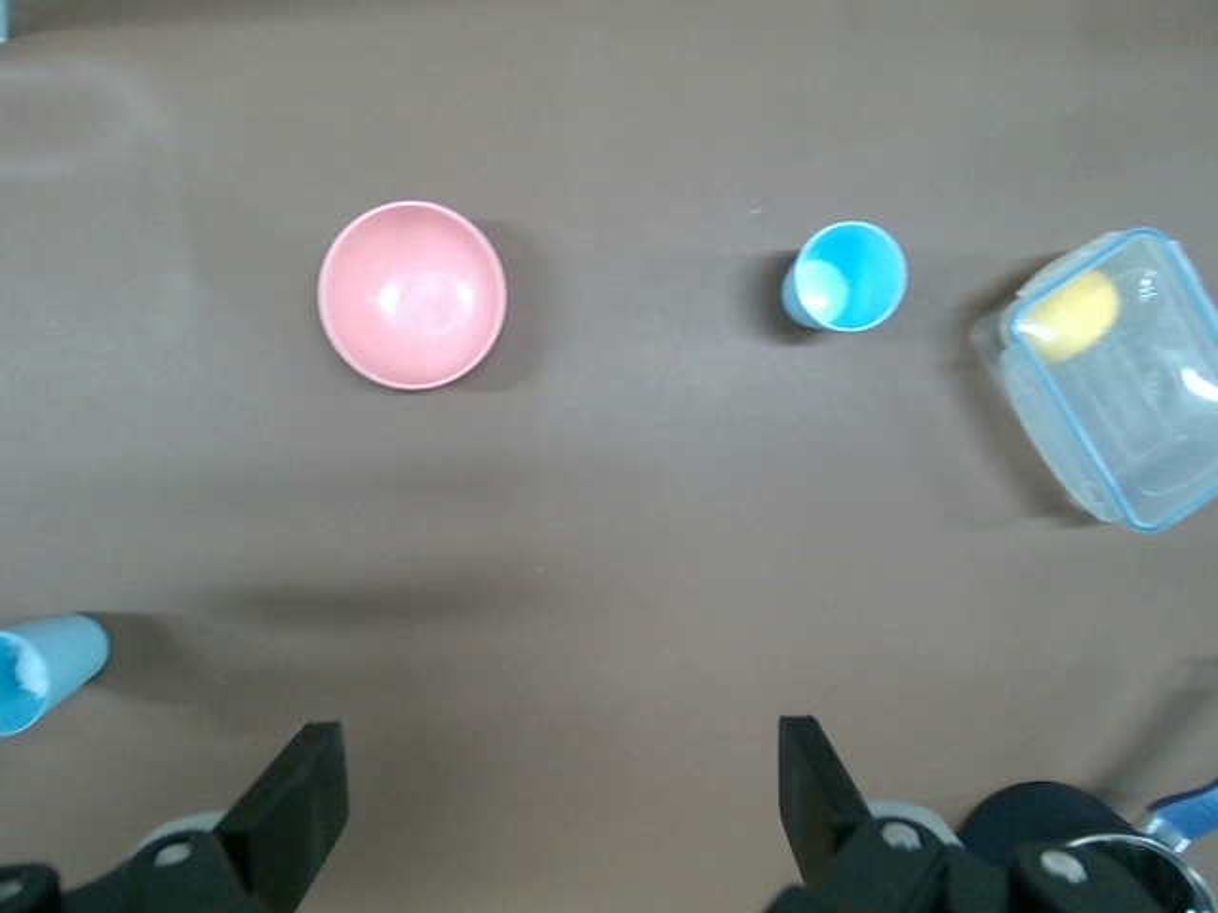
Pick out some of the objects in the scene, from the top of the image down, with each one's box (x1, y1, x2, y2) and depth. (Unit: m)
1. pink bowl: [318, 202, 506, 390]; 0.575 m
2. blue plastic cup: [782, 221, 908, 333]; 0.580 m
3. clear plastic container: [974, 228, 1218, 533]; 0.547 m
4. yellow object: [1016, 270, 1121, 363]; 0.532 m
5. blue plastic cup: [0, 614, 108, 736]; 0.520 m

